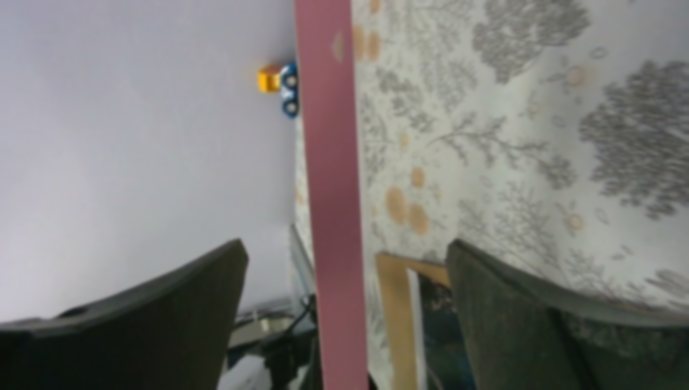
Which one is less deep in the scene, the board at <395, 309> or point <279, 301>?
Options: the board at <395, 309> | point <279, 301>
the board at <395, 309>

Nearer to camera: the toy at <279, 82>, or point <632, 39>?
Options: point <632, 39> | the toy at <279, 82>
point <632, 39>

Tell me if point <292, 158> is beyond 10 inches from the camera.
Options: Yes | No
Yes

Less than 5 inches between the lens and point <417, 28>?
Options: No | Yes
No

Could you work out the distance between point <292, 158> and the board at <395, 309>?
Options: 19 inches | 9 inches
19 inches

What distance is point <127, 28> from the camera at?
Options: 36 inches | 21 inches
21 inches

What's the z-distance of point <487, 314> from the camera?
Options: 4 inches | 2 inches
4 inches

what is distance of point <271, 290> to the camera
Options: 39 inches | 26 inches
39 inches

